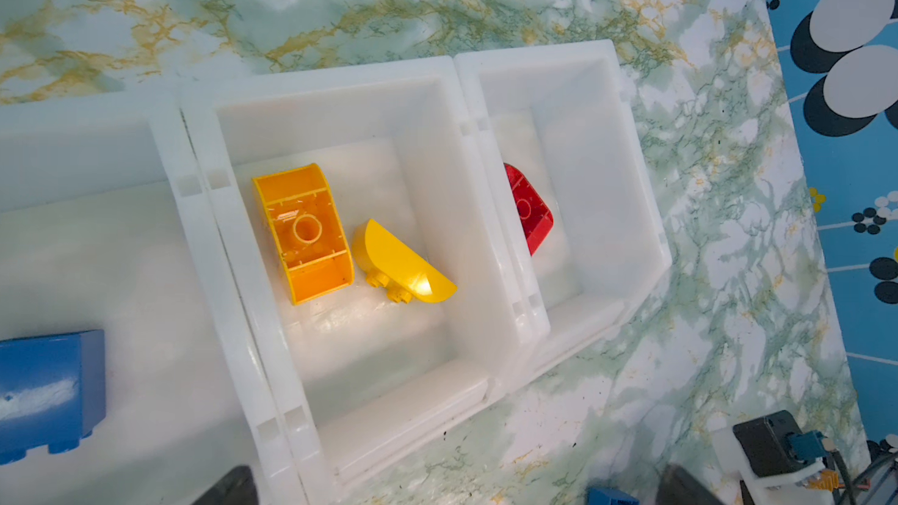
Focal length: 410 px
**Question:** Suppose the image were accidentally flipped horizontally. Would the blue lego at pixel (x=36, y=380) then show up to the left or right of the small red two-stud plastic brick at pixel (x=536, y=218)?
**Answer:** Right

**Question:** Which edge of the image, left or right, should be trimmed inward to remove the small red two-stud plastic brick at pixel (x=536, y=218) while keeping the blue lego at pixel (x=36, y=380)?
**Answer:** Right

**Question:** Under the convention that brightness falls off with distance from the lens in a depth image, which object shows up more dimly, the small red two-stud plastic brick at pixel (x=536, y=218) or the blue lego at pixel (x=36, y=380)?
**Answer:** The small red two-stud plastic brick

